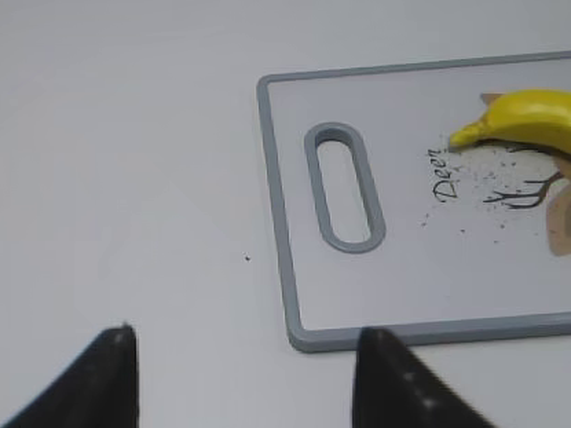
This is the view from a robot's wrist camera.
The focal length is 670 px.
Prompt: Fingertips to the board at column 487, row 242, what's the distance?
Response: About 12.3 in.

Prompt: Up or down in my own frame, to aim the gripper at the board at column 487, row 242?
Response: Down.

